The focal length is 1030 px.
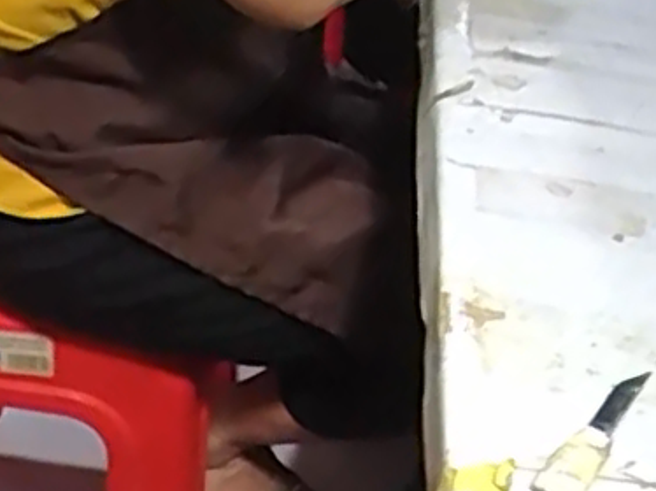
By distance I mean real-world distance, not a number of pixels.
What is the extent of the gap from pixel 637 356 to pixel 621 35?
333mm

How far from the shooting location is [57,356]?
76.1cm

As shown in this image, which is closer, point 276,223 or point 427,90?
point 427,90

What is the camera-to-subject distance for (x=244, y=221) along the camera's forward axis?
0.68 m

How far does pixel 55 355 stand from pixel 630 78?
44.7 centimetres

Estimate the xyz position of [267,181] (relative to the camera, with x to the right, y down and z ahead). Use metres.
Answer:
(-0.041, -0.044, 0.702)

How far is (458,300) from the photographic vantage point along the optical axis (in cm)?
40.7

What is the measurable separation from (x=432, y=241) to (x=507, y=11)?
0.25 m

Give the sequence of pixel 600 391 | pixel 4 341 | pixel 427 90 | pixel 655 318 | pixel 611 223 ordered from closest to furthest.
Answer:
pixel 600 391, pixel 655 318, pixel 611 223, pixel 427 90, pixel 4 341

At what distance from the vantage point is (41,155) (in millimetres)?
647

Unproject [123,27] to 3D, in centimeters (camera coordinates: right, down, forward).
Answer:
(-12.7, -13.6, 64.1)

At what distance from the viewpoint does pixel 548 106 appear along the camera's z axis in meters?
0.55

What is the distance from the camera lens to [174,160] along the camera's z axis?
66.1 centimetres

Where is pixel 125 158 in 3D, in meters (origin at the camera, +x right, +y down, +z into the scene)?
(-0.127, -0.054, 0.646)

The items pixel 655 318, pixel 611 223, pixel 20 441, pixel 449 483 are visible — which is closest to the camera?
pixel 449 483

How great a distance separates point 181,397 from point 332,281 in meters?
0.18

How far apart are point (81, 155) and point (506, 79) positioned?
264 millimetres

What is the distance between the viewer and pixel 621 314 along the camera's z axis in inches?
16.21

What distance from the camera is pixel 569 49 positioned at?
60.8 centimetres

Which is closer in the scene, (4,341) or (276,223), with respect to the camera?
(276,223)

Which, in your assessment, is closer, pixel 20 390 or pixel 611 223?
pixel 611 223

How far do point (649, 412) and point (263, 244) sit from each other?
360mm
